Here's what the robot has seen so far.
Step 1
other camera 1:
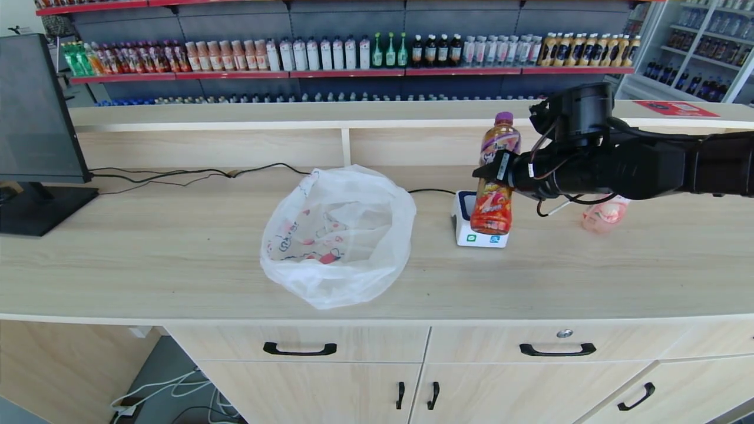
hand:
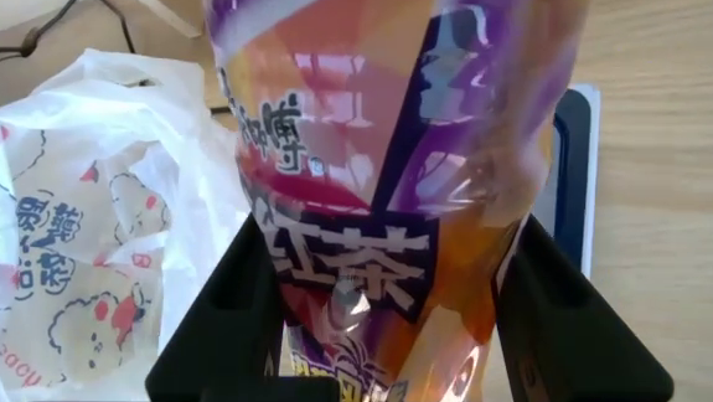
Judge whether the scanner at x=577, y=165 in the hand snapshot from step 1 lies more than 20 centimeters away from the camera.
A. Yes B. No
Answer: B
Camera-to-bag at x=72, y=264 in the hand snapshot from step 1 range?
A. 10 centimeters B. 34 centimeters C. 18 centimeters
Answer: B
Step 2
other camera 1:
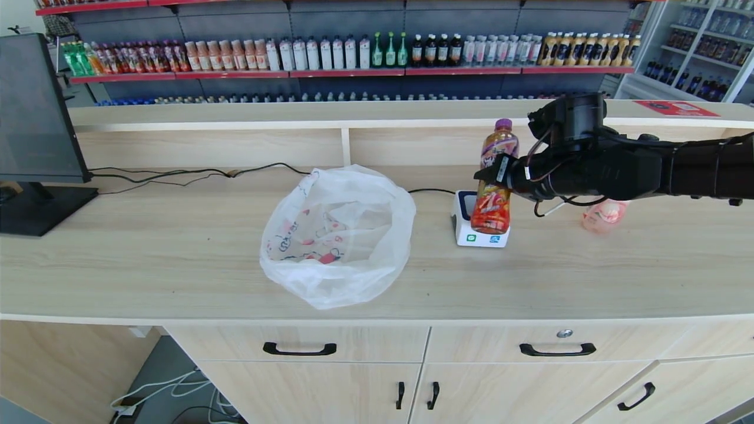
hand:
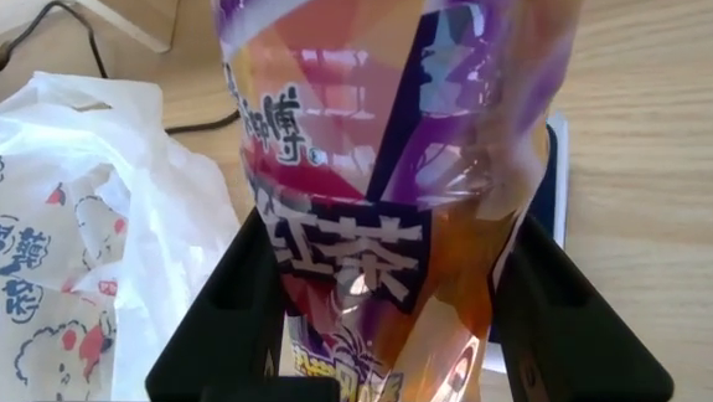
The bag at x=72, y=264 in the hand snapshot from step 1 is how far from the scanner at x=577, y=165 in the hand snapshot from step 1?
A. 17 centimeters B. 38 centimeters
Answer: B
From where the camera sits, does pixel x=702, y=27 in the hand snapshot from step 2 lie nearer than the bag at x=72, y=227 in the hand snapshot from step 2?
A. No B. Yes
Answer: B
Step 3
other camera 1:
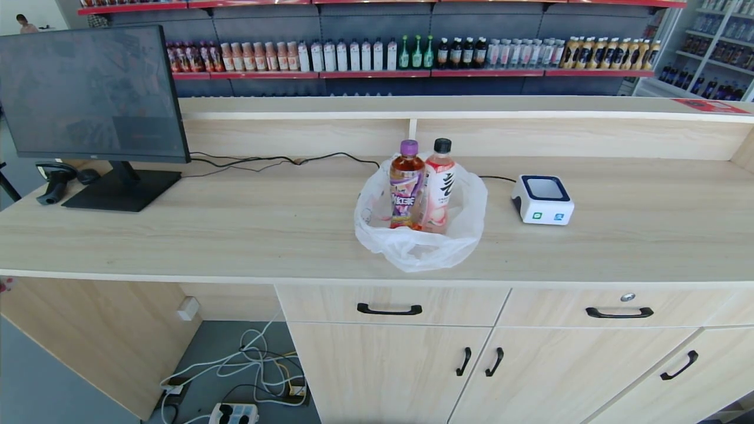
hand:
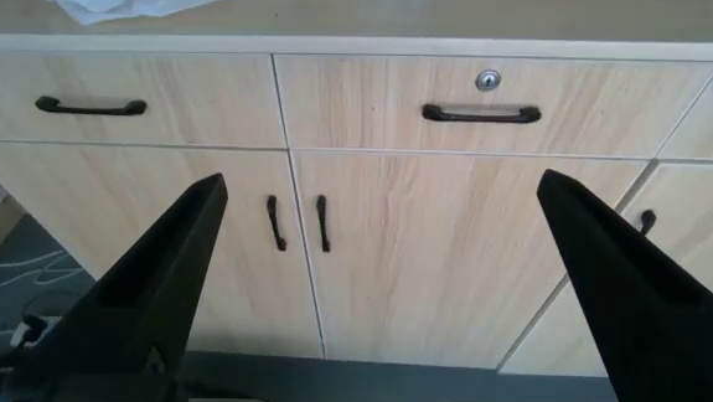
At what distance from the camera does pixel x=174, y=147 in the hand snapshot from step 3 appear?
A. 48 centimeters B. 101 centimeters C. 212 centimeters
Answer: A
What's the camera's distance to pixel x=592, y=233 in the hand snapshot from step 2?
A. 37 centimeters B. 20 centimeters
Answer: B
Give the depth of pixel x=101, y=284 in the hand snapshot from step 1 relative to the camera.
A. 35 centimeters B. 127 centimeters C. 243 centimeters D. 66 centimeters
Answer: A
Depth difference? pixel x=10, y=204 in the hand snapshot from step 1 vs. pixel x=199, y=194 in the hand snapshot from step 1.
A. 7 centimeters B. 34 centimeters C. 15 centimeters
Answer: A
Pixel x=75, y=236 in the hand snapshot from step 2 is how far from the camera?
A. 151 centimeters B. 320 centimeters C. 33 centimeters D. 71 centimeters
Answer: C
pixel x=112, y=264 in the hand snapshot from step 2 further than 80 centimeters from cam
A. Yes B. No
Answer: B
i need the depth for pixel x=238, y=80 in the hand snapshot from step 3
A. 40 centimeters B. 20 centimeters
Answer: A
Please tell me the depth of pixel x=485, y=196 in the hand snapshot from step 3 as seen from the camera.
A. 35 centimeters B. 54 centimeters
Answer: B
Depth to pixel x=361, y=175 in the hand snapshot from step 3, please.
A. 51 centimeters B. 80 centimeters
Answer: A
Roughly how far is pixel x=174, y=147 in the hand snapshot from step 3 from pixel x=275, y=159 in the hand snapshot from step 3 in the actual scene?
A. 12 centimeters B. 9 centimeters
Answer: A
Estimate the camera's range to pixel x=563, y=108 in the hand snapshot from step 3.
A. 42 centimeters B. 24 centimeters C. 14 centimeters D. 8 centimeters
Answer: A
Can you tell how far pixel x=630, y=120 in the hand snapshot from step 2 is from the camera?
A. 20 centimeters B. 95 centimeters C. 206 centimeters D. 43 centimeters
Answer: A
